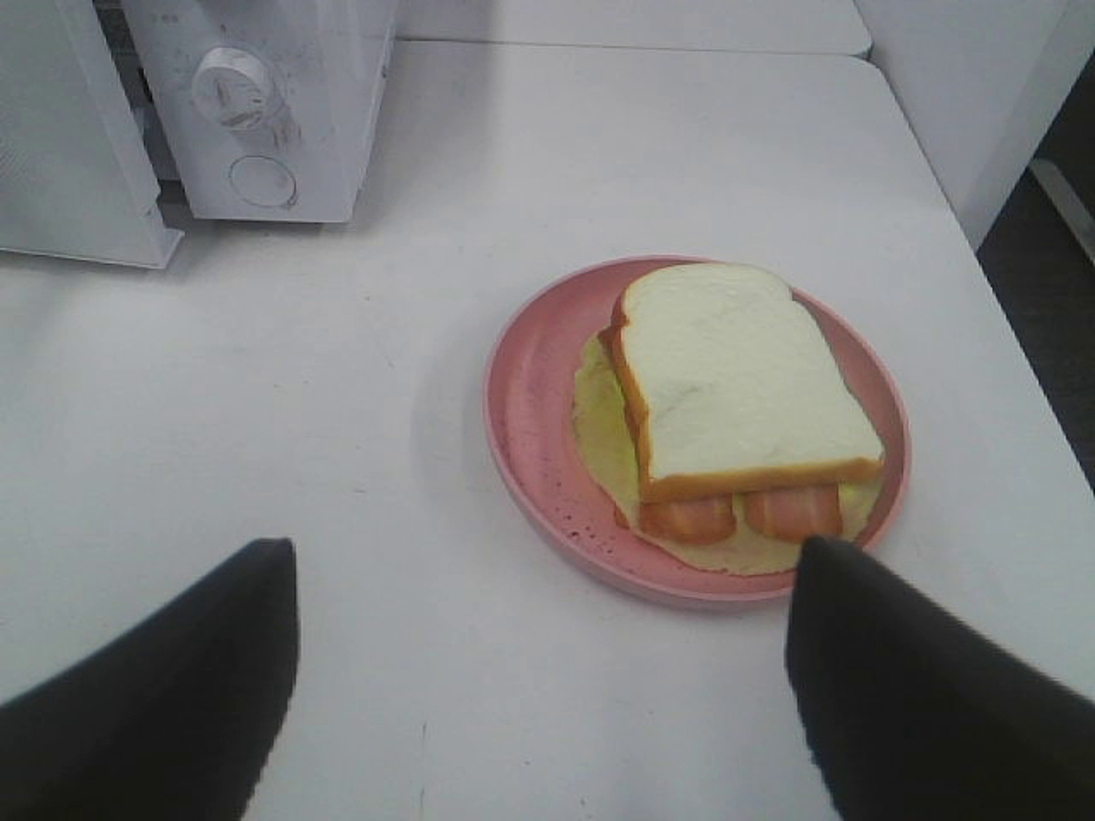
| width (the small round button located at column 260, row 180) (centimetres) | 3.6 |
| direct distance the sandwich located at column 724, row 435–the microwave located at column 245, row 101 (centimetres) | 28.7 |
